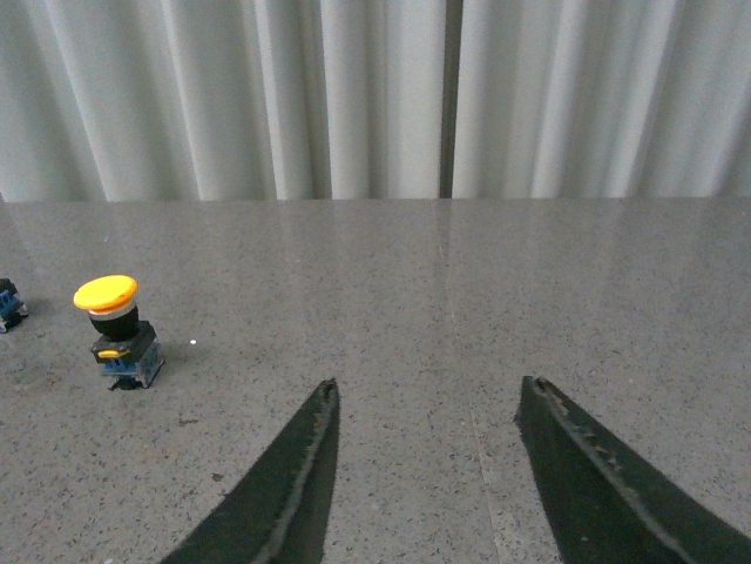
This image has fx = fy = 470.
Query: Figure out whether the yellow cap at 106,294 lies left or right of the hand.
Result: left
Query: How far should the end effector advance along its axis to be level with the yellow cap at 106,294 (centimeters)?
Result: about 18.9 centimeters
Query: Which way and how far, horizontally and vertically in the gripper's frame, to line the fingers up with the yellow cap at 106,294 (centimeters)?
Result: 18.8 centimeters left, 8.9 centimeters down
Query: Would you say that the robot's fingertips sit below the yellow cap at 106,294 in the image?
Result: yes
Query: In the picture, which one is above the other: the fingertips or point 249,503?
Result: the fingertips
